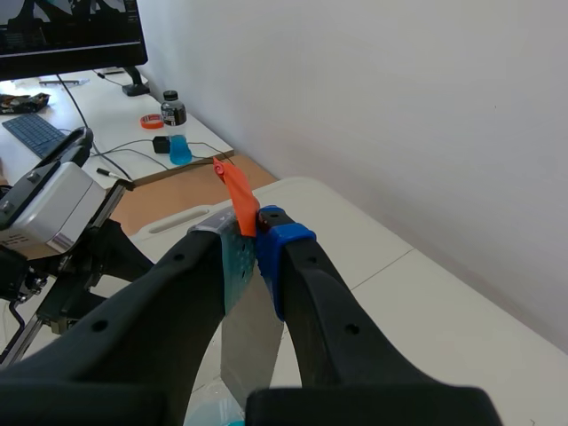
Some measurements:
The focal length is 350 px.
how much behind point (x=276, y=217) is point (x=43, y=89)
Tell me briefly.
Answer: I'd say 1.417 m.
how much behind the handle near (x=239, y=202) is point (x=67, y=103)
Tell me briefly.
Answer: I'd say 1.315 m.
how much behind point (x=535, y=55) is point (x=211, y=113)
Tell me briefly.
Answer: I'd say 0.818 m.
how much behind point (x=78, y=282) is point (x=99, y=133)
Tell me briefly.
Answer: I'd say 1.014 m.
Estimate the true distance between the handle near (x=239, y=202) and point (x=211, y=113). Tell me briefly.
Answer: It's about 1.234 m.
